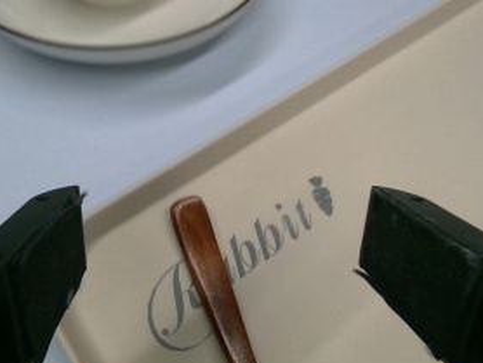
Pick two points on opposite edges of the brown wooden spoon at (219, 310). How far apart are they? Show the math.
True size ≈ 1.3 cm
Endpoints: (208, 314), (237, 304)
Apparent size = √((237 - 208)² + (314 - 304)²) = 31 px
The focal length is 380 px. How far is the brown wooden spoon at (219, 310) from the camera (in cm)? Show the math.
Distance = focal length · true size / apparent size = 380 · 1.3 / 31 = 15.9 cm
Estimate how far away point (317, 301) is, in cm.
15.8
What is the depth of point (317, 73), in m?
0.212
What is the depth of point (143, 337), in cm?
15.1
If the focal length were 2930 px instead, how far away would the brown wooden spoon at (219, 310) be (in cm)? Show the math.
Distance = focal length · true size / apparent size = 2930 · 1.3 / 31 = 122.9 cm
